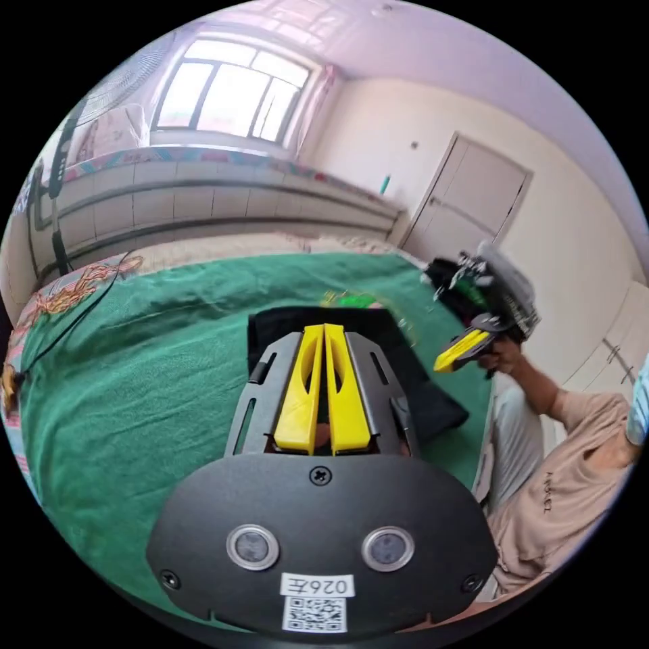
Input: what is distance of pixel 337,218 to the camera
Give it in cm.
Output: 164 cm or so.
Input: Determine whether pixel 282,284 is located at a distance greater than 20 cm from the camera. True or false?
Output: true
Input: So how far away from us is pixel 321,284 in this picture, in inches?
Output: I'd say 21 in.
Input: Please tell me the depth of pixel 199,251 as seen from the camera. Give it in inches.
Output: Pixel 199,251 sits about 19 in away.
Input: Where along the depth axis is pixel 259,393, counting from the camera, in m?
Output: 0.08 m from the camera.
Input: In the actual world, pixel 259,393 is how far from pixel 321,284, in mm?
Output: 486 mm
